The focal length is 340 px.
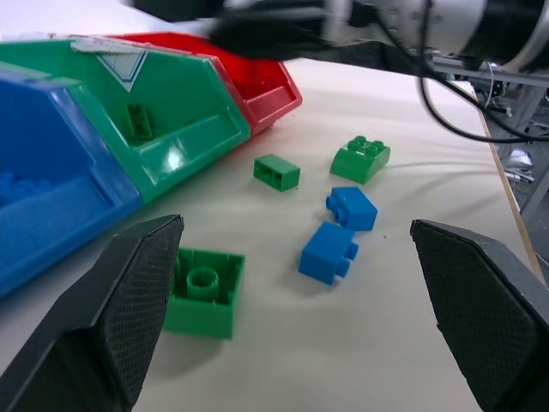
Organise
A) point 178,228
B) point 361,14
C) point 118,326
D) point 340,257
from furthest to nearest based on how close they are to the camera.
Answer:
point 361,14 > point 340,257 > point 178,228 > point 118,326

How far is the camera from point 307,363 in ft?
0.43

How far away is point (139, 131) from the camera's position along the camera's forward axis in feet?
0.94

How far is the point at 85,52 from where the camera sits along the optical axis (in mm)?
278

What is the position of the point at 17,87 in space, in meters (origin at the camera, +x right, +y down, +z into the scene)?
(-0.131, -0.062, 0.170)

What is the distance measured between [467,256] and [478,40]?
25.0 centimetres

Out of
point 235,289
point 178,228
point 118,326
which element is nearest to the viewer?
point 118,326

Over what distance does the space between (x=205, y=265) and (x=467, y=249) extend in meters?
0.11

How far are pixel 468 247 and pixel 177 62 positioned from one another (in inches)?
10.24

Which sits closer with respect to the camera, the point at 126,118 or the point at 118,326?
the point at 118,326

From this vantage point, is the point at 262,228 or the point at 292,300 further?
the point at 262,228

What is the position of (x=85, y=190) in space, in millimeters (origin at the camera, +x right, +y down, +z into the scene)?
(-84, -7, 150)

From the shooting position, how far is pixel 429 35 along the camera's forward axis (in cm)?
25.6

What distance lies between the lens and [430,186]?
0.916 ft

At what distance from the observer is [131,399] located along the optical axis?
6.6 centimetres

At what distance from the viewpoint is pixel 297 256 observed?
0.19 m

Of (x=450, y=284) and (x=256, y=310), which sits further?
(x=256, y=310)

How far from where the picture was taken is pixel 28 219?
127 mm

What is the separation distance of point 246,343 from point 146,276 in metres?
0.08

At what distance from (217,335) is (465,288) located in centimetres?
9.5

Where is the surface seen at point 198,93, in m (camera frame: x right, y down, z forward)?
(-0.060, -0.092, 0.272)

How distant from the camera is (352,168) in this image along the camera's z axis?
280mm

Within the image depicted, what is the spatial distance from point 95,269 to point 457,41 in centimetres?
29.5
